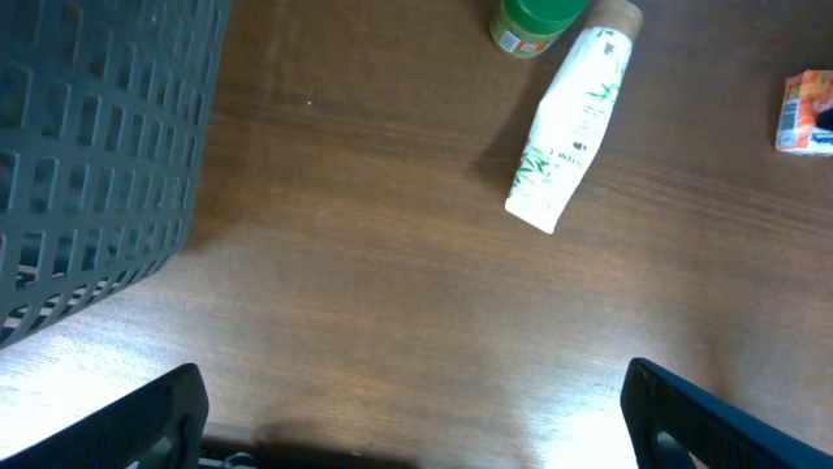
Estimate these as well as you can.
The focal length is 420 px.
> To center the gripper on the green-lidded jar at (530, 21), go left or right?
Right.
> You're trying to reach the tube at (579, 98). Move left or right?
Right.
> how far do I still have to push forward to be even with the tube at (579, 98)
33.3 cm.
> Along the approach direction, how far must the gripper still advance to reach the green-lidded jar at (530, 21)?
31.6 cm.
